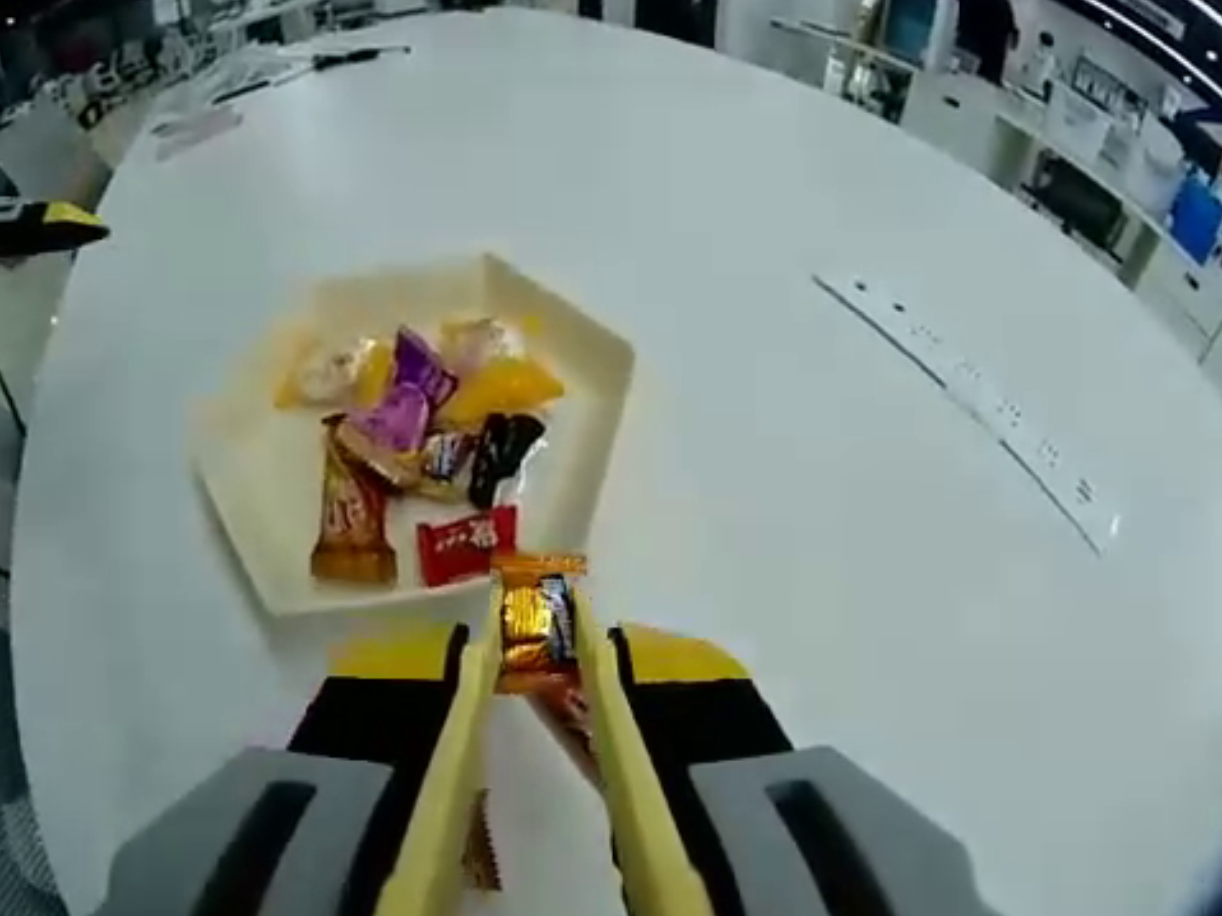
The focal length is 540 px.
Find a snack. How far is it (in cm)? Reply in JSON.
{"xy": [457, 547], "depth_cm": 20.1}
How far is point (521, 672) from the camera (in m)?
0.123
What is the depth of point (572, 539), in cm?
20.0
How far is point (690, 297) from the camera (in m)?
0.342
